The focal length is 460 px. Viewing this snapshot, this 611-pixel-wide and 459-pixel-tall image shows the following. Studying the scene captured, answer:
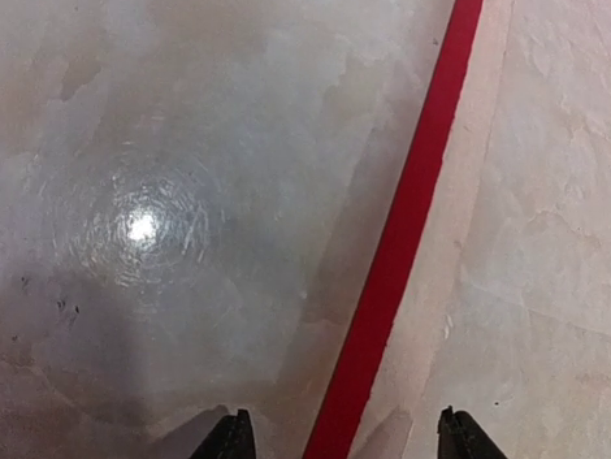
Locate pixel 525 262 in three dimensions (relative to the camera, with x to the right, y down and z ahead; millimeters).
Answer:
(84, 13, 161)

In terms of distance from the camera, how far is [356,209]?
133 millimetres

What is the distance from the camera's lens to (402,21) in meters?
0.152

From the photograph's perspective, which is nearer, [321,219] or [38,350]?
[38,350]

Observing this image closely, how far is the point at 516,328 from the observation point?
0.507 ft

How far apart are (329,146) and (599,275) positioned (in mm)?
148

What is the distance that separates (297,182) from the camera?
12.6cm

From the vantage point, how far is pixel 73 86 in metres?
0.103

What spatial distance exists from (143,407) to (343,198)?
0.257 ft

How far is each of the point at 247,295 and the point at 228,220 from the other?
0.065 feet

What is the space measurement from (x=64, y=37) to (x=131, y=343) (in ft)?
0.263

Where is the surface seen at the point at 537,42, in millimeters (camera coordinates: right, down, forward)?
(111, -90, 189)

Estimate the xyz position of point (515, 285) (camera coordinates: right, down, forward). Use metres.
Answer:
(0.077, 0.021, 0.157)

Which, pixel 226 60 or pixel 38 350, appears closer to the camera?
pixel 38 350

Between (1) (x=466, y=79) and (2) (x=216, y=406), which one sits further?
(1) (x=466, y=79)

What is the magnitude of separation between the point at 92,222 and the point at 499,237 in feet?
0.436

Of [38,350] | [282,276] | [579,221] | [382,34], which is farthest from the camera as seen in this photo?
[579,221]

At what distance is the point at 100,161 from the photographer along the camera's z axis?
0.342 feet

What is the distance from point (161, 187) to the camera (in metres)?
0.110

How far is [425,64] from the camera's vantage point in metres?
0.153

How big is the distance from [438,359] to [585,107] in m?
0.158

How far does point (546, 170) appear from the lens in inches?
6.91

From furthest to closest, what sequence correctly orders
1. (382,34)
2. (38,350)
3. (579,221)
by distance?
1. (579,221)
2. (382,34)
3. (38,350)
